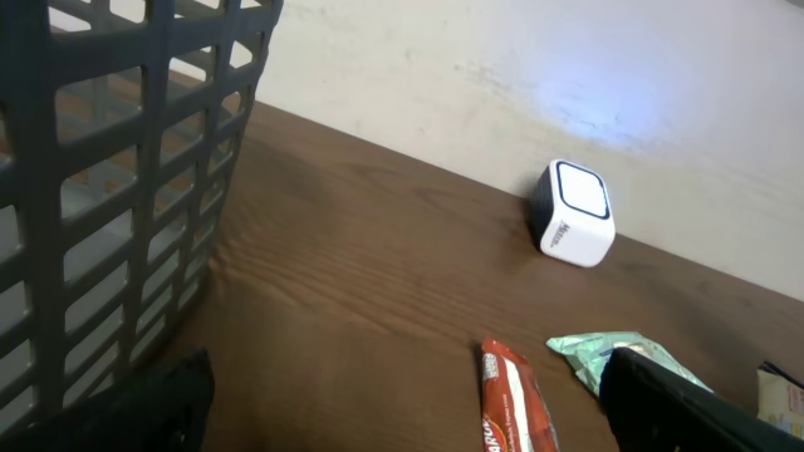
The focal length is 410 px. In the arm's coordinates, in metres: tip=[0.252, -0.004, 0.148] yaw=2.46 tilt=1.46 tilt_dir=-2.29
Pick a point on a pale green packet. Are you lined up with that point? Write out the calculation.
Pale green packet: pixel (587, 349)
Where the gripper would land if it went straight down: below the image
Offset right in the image ≈ 0.225 m
Offset up in the image ≈ 0.181 m
Image right, in the arm's axes = (cos(yaw), sin(yaw)) = (cos(2.46), sin(2.46)) = (-0.777, 0.630)
Image up, in the arm's axes = (-sin(yaw), cos(yaw)) = (-0.630, -0.777)
Move = offset right × image right + offset up × image up = 0.225 × (-0.777, 0.630) + 0.181 × (-0.630, -0.777) = (-0.289, 0.001) m
Target = tip + move = (0.252, -0.004) + (-0.289, 0.001) = (-0.037, -0.003) m
Length of the move = √((-0.289)² + 0.001²) = 0.289 m
Lined up (within 0.02 m)? 0.289 ≥ 0.02, so no
